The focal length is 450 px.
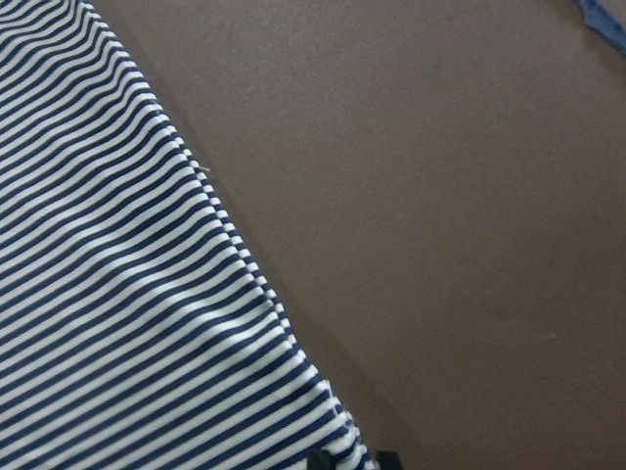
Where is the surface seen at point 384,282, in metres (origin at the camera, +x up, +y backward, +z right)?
(-0.019, -0.172, 0.027)

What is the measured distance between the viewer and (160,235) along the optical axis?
0.185m

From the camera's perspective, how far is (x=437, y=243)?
0.563 ft

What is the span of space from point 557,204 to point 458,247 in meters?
0.040

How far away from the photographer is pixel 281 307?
17.4cm

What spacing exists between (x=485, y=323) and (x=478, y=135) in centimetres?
7.2

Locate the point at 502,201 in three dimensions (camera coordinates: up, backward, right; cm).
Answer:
(1.2, -17.1, 7.1)

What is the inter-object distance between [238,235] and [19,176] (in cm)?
10.7

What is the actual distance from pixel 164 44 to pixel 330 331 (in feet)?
0.487

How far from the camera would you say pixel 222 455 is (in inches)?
6.20

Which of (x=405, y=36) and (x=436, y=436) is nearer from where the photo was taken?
(x=436, y=436)

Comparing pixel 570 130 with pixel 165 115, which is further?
pixel 165 115

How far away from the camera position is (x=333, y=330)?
0.171m

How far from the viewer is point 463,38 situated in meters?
0.186

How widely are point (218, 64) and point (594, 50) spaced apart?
154mm

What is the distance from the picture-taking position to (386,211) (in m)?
0.177

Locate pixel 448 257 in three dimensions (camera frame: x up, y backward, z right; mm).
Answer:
(-9, -170, 50)

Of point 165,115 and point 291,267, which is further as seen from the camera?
point 165,115

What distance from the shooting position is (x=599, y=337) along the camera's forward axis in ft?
0.516

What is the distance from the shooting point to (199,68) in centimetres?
20.2

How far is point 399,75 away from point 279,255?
0.291 ft
